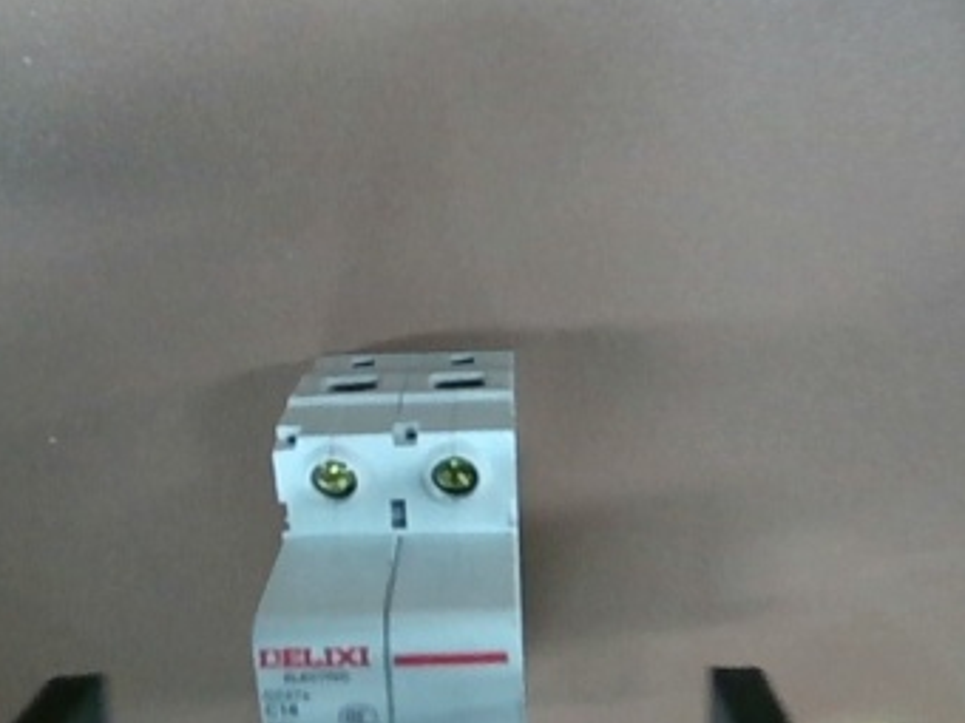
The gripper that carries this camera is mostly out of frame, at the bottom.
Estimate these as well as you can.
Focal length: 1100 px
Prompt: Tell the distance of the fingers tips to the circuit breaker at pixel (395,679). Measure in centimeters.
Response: 2 centimeters

